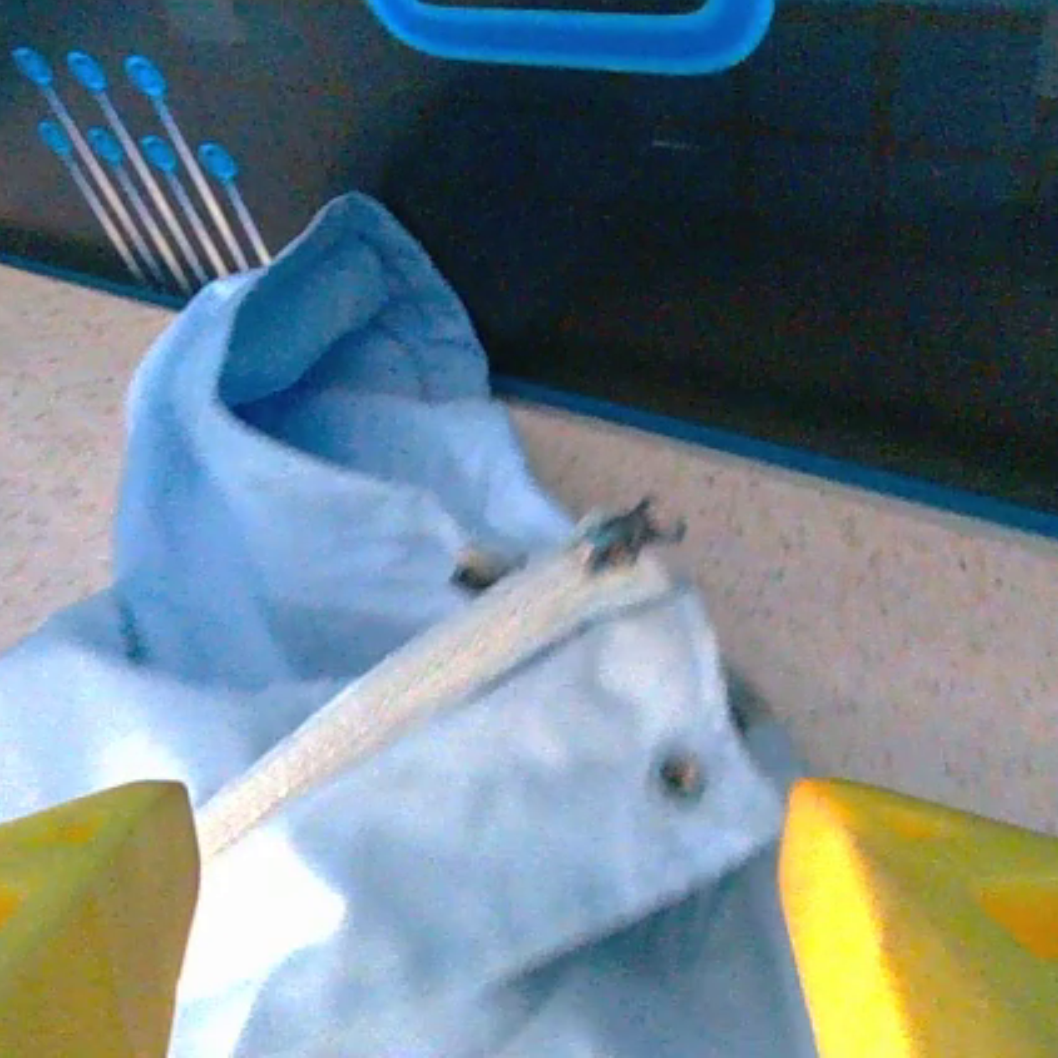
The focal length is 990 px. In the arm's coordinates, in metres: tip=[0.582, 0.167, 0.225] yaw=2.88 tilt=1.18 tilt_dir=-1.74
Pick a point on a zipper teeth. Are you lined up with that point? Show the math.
Zipper teeth: at (537, 605)
Spot straight below the gripper: (618, 1039)
Offset right in the image ≈ -0.005 m
Offset up in the image ≈ 0.068 m
Image right, in the arm's axes = (cos(yaw), sin(yaw)) = (cos(2.88), sin(2.88)) = (-0.966, 0.259)
Image up, in the arm's axes = (-sin(yaw), cos(yaw)) = (-0.259, -0.966)
Move = offset right × image right + offset up × image up = -0.005 × (-0.966, 0.259) + 0.068 × (-0.259, -0.966) = (-0.013, -0.067) m
Target = tip + move = (0.582, 0.167) + (-0.013, -0.067) = (0.569, 0.100) m
Distance to move = √((-0.013)² + (-0.067)²) = 0.068 m
Lined up (within 0.02 m)? 0.068 ≥ 0.02, so no
